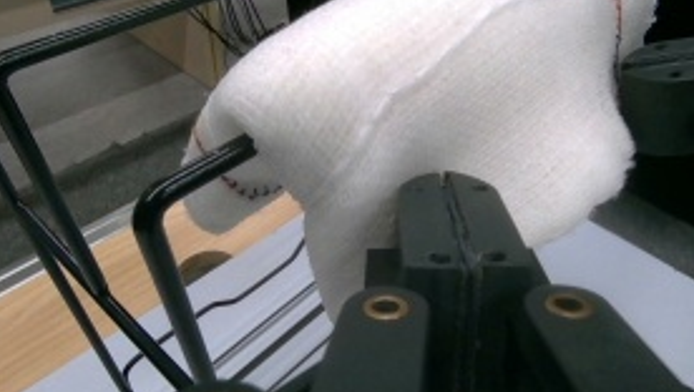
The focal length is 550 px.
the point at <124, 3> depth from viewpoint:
135.8 cm
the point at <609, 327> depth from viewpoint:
6.1 cm
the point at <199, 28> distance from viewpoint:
156.6 cm
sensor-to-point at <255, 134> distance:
10.9 cm
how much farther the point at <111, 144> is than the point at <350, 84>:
136.1 cm
